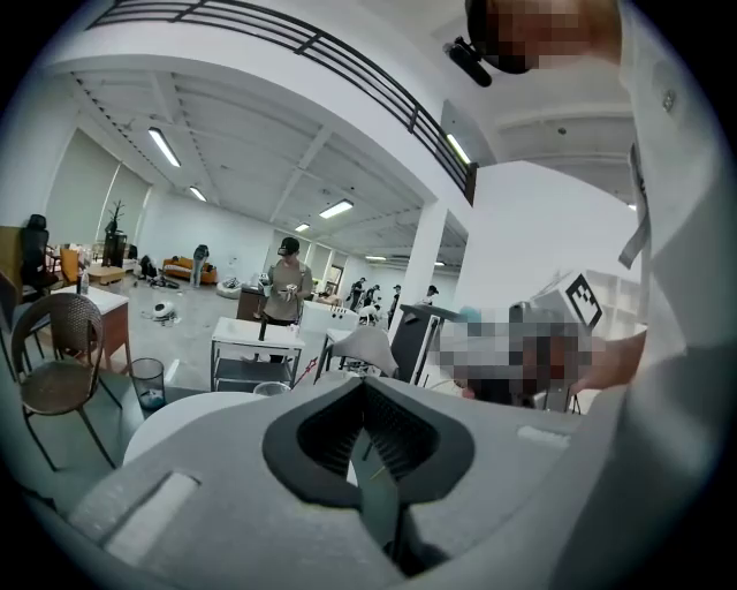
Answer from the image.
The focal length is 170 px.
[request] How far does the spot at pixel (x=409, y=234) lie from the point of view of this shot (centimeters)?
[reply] About 403.9 cm
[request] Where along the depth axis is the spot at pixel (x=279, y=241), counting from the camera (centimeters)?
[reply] About 525.0 cm
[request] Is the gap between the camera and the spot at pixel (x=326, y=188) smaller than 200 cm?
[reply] No
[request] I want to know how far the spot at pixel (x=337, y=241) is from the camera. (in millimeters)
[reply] About 5173 mm
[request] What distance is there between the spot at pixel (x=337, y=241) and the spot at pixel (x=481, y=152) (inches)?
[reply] About 175.2 in
